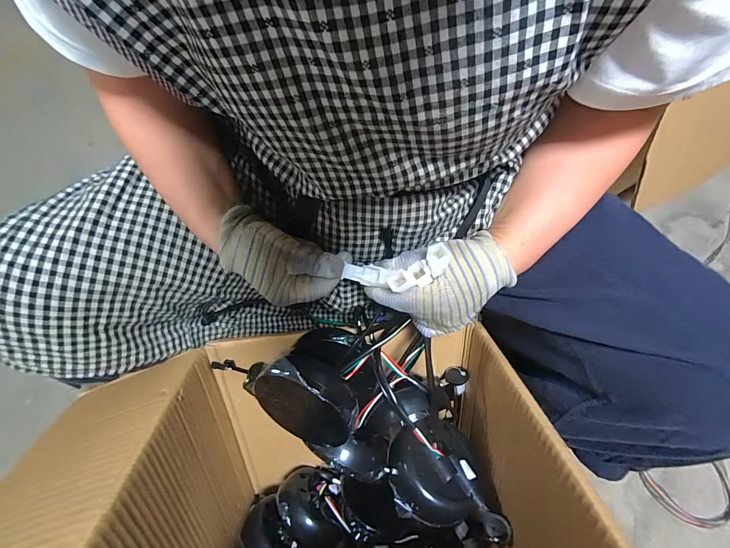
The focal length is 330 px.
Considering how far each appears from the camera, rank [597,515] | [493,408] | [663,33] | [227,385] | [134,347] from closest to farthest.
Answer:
[663,33], [597,515], [134,347], [493,408], [227,385]

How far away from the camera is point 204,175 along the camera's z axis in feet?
0.991

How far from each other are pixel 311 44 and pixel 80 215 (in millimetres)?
245

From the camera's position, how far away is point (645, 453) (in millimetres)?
309

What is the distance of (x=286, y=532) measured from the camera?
0.445 metres

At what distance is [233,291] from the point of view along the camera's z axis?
386mm

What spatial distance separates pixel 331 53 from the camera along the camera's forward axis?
0.582 feet

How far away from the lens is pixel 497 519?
0.369 m

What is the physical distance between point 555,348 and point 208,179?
14.72 inches

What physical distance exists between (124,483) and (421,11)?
15.00 inches

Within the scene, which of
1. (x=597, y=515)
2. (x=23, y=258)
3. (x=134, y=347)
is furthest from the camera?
(x=134, y=347)

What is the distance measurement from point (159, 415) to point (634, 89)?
0.470 metres

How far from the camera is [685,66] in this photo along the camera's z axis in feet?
0.663

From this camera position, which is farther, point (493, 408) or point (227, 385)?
point (227, 385)

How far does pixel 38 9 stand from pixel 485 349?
0.483 m

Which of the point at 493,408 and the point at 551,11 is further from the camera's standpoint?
the point at 493,408

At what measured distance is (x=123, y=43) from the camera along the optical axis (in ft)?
0.655

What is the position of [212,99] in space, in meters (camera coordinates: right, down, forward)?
(-0.116, -0.133, 0.250)

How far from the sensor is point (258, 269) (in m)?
0.294

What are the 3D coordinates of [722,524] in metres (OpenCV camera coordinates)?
(0.639, 0.447, 0.588)

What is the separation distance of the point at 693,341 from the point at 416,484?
0.296m

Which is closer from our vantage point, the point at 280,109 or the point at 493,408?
the point at 280,109

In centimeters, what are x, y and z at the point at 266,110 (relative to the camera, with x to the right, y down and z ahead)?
(-6.4, -10.5, 21.3)
